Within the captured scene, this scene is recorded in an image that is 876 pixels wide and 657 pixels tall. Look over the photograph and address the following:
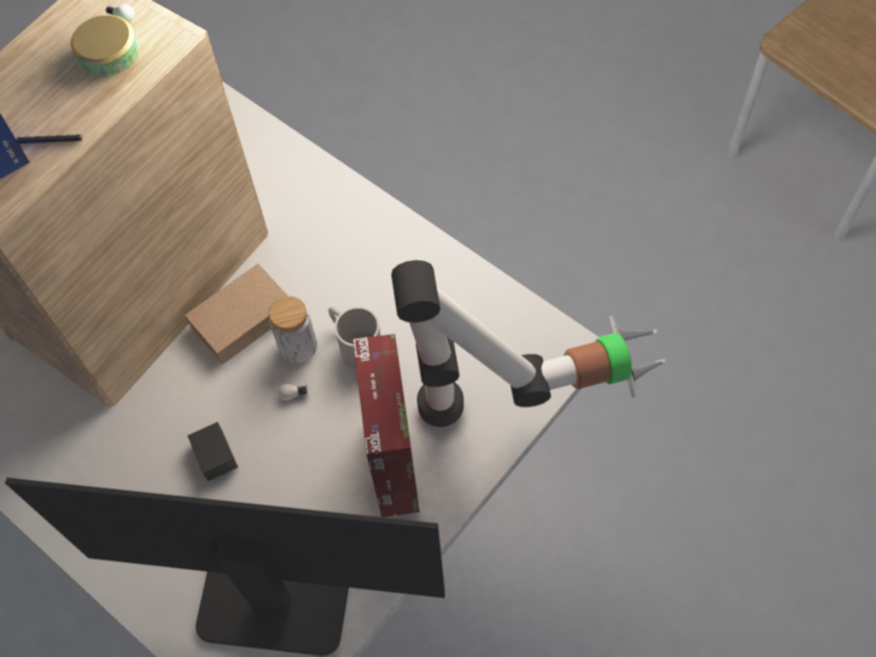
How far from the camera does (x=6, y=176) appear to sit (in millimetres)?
1426

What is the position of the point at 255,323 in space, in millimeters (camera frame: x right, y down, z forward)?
(-305, -8, 1849)

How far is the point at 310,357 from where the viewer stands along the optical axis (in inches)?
73.10

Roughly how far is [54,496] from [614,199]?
6.810 ft

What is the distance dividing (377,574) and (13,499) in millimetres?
657

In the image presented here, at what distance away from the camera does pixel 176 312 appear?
1.85m

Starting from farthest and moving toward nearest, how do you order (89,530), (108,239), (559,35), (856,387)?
(559,35) > (856,387) > (108,239) > (89,530)

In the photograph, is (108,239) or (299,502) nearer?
(108,239)

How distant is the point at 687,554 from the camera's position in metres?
2.63

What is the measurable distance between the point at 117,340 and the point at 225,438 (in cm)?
22.8

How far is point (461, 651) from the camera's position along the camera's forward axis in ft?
8.33

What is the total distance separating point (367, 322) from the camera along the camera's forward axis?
6.057 feet

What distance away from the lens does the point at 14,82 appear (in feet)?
4.92

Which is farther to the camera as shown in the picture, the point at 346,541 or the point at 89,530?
the point at 89,530

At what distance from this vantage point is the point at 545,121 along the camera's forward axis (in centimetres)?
323.4

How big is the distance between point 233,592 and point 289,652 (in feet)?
0.41

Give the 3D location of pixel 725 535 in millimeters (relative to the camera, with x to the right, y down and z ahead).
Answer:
(688, 496, 2644)
